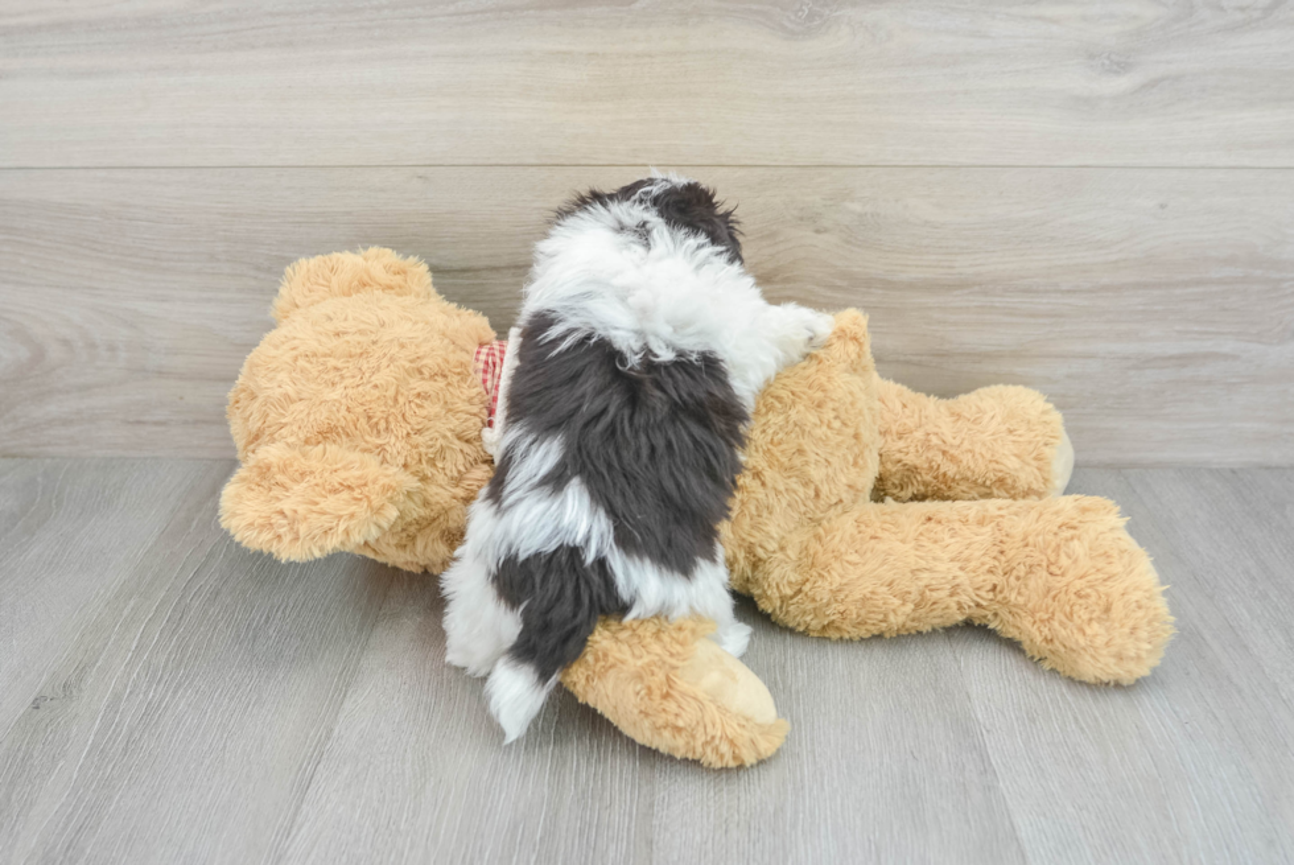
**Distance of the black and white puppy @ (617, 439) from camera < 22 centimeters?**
no

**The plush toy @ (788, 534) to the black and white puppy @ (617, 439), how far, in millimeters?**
About 129 millimeters.

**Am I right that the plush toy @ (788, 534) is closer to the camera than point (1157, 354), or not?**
yes

